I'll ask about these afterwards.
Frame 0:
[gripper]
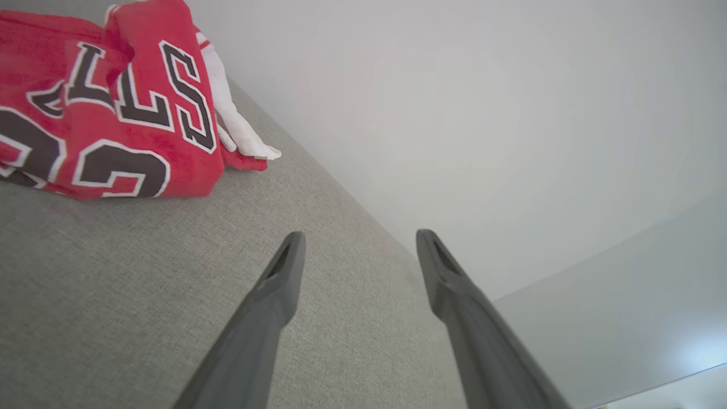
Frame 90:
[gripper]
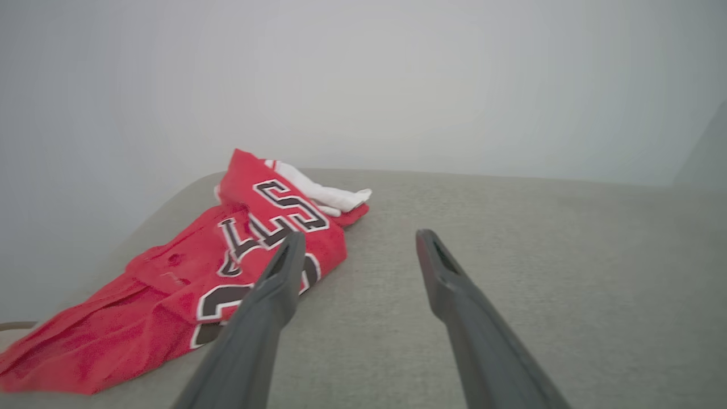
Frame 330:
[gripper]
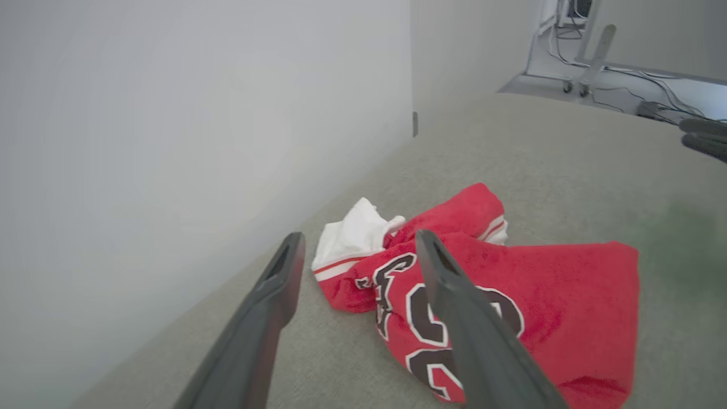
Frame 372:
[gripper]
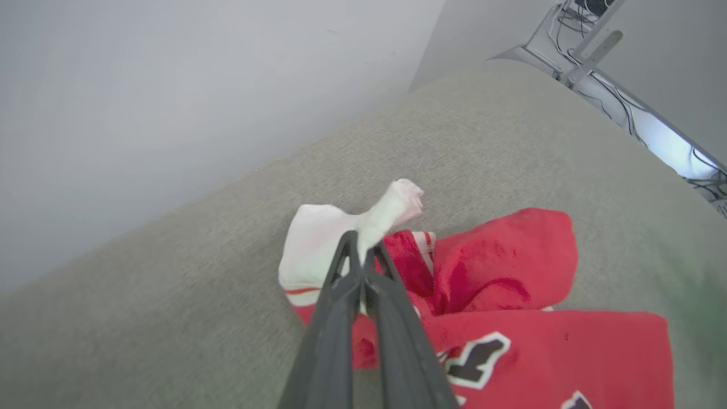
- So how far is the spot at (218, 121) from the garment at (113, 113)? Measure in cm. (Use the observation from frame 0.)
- Approx. 8.9 centimeters.
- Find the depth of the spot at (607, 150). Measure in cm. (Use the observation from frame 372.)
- Approx. 38.4 centimeters.
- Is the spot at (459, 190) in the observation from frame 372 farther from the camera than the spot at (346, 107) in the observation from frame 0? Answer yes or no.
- No.
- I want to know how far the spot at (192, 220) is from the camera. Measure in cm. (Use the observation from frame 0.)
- Approx. 20.5 centimeters.
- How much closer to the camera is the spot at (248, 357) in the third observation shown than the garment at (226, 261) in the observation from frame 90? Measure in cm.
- 17.6 centimeters.
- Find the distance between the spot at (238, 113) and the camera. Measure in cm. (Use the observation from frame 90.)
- Approx. 56.1 centimeters.
